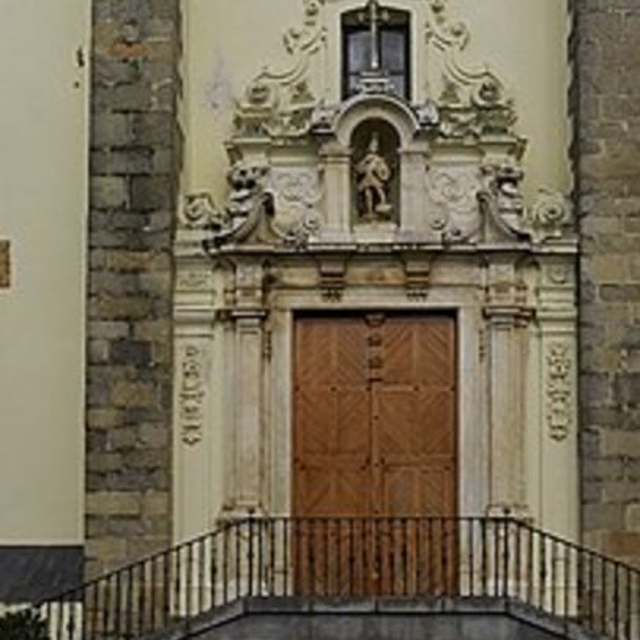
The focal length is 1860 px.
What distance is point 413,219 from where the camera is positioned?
65.7ft

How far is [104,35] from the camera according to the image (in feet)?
65.4

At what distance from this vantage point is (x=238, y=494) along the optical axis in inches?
767

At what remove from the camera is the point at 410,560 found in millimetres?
19198

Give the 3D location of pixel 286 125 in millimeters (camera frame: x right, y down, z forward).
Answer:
(-373, -2145, 20567)

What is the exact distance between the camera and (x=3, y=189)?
21068 millimetres

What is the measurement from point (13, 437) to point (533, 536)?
5893 mm

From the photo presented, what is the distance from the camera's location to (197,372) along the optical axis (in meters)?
19.8

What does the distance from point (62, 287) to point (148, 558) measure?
11.8ft

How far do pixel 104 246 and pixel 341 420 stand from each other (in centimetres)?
311

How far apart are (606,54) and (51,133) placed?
626cm

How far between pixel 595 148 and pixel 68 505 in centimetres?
688

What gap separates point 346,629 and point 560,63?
7.44 metres

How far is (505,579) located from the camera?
1884cm

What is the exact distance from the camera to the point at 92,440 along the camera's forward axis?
19.2 meters

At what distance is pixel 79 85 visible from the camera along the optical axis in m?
21.1

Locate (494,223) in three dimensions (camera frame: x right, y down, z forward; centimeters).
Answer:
(185, -103, 1972)

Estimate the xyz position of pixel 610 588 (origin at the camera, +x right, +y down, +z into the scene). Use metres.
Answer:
(2.92, 2.70, 18.59)
